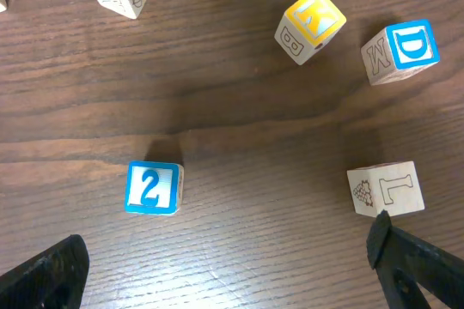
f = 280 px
in-hand camera vertical offset from the gripper's centerline to the yellow-faced cube located at (314, 20) (mm; count up as positive) = +75
the white block located at (384, 184) fingertip range (mm) = 125
required lateral move for the yellow-faced cube located at (314, 20) = right
fingers to the yellow-faced cube located at (314, 20) forward along the approach axis (mm) = 126
